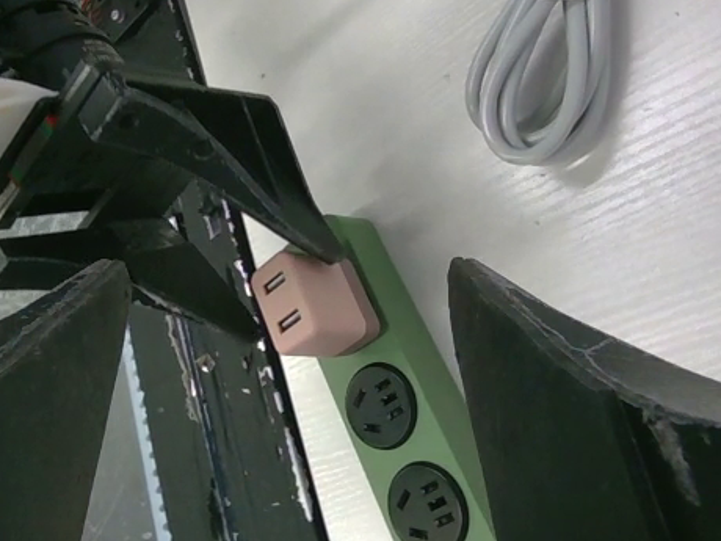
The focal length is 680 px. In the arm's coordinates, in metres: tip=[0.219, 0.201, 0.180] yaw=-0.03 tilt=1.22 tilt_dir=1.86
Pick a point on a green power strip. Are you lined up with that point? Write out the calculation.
Green power strip: pixel (439, 455)
Where the gripper would land if lowered straight down: (559, 302)
Offset right in the image ≈ -0.044 m
Offset up in the image ≈ -0.060 m
Image right, in the arm's axes = (cos(yaw), sin(yaw)) = (cos(-0.03), sin(-0.03)) = (1.000, -0.030)
Image up, in the arm's axes = (-sin(yaw), cos(yaw)) = (0.030, 1.000)
Move = offset right × image right + offset up × image up = -0.044 × (1.000, -0.030) + (-0.060) × (0.030, 1.000) = (-0.046, -0.059) m
New position = tip + move = (0.219, 0.201) + (-0.046, -0.059) = (0.173, 0.142) m
Distance to move = √((-0.046)² + (-0.059)²) = 0.075 m
Lined up (within 0.02 m)? 0.075 ≥ 0.02, so no
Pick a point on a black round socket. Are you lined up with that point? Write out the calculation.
Black round socket: pixel (380, 395)
Where the gripper would land if lowered straight down: (559, 302)
Offset right in the image ≈ -0.071 m
Offset up in the image ≈ -0.038 m
Image right, in the arm's axes = (cos(yaw), sin(yaw)) = (cos(-0.03), sin(-0.03)) = (1.000, -0.030)
Image up, in the arm's axes = (-sin(yaw), cos(yaw)) = (0.030, 1.000)
Move = offset right × image right + offset up × image up = -0.071 × (1.000, -0.030) + (-0.038) × (0.030, 1.000) = (-0.072, -0.036) m
New position = tip + move = (0.219, 0.201) + (-0.072, -0.036) = (0.147, 0.165) m
Distance to move = √((-0.072)² + (-0.036)²) = 0.080 m
Lined up (within 0.02 m)? 0.080 ≥ 0.02, so no
